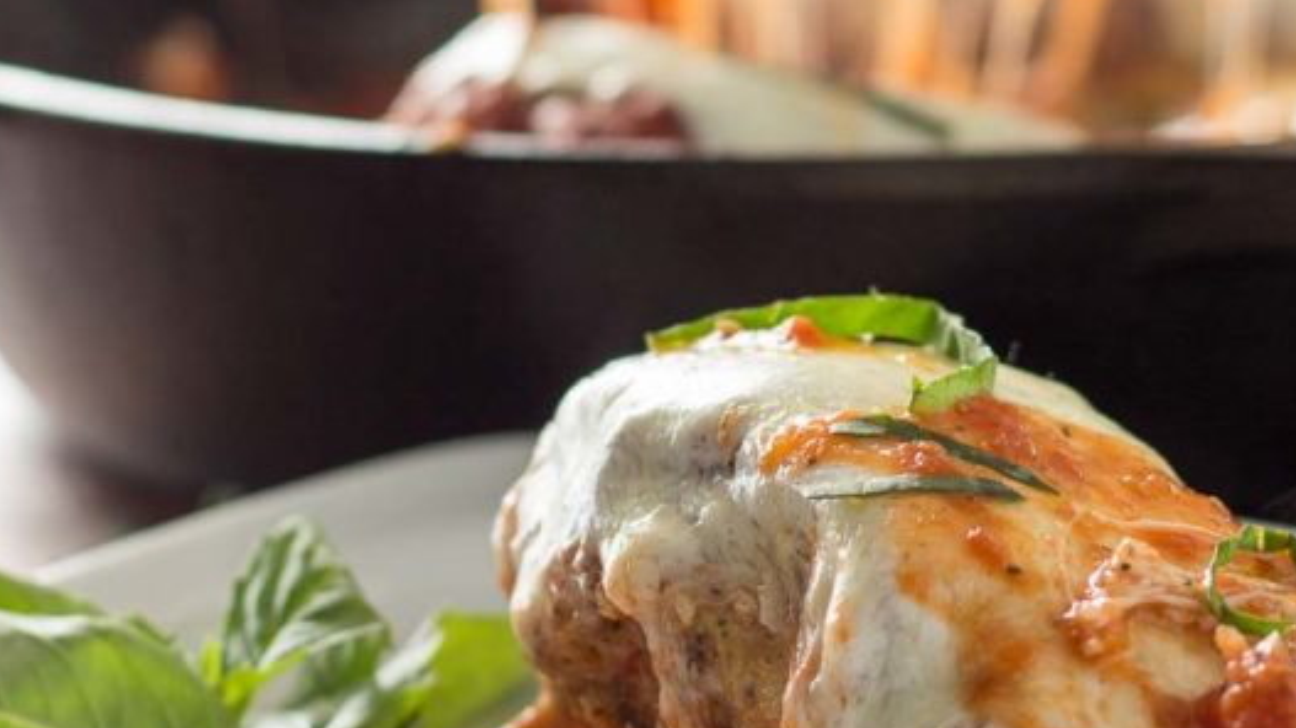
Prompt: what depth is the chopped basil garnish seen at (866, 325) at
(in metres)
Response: 0.460 m.

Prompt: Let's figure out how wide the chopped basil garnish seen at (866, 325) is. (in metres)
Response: 0.012 m.

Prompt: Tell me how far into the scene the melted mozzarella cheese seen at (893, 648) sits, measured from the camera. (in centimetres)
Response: 41.2 cm.

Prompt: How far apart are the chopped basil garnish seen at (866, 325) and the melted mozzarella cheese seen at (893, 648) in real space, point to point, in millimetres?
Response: 55 mm.

